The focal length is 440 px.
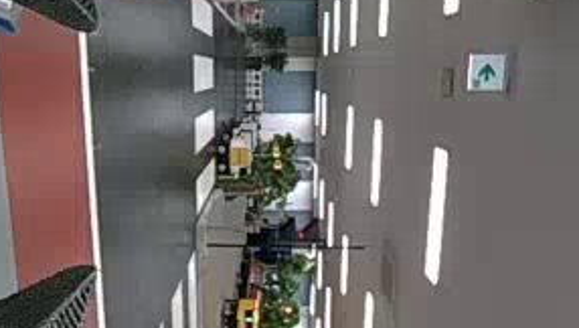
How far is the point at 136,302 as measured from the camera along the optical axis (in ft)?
12.61

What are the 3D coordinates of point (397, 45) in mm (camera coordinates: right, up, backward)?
(1345, 1484, -5471)

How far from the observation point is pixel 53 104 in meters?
2.33

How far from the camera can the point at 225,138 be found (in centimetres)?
980.0

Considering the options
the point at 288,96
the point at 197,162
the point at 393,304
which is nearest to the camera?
the point at 393,304

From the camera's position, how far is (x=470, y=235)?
3.44m

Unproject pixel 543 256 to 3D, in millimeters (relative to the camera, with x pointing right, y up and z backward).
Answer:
(1428, -517, -2527)

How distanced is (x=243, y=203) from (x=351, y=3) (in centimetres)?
509.2

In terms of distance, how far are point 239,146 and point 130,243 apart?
17.353 feet

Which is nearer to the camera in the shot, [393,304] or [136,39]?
[136,39]

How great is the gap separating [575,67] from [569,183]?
58.8 cm

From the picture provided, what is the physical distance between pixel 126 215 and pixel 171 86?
196.3 cm

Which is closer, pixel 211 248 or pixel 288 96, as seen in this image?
pixel 211 248

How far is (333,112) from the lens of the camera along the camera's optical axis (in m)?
11.07

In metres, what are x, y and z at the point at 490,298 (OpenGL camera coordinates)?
(1.408, -0.942, -3.148)

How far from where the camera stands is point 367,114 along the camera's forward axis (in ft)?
23.77

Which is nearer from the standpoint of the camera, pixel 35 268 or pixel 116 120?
pixel 35 268

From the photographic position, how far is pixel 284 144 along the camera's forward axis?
10808 millimetres

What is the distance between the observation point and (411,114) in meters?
4.92

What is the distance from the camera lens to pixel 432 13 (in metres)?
4.24

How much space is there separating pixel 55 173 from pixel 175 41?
3.23 metres

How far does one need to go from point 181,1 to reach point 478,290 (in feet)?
15.39

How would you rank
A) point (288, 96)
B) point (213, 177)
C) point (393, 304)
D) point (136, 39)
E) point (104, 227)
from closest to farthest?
1. point (104, 227)
2. point (136, 39)
3. point (393, 304)
4. point (213, 177)
5. point (288, 96)
